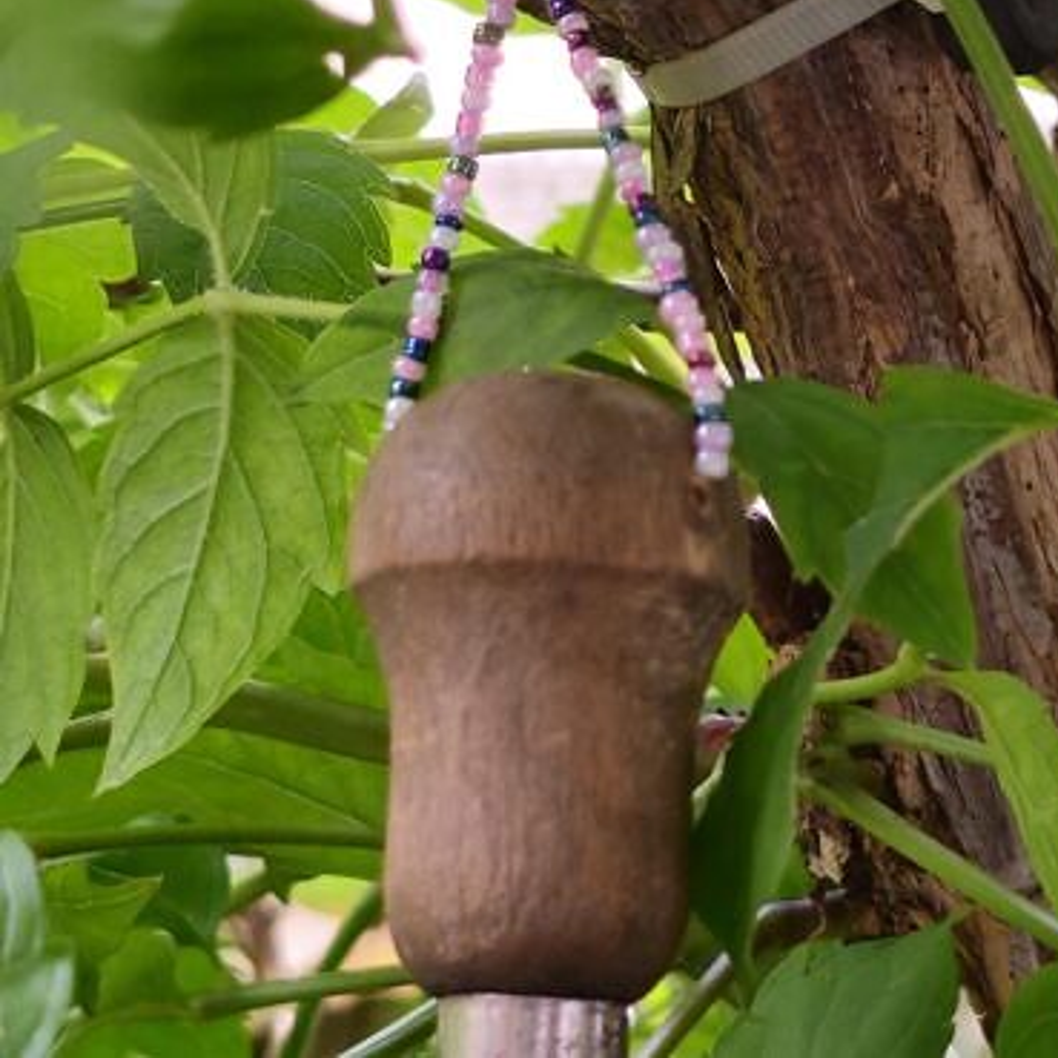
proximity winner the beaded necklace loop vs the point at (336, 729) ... The beaded necklace loop.
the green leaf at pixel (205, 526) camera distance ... 0.423 m.
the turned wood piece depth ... 0.338 m.
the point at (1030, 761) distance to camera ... 0.373 m.
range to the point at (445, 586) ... 0.340 m.
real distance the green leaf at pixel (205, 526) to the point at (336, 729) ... 0.065 m.
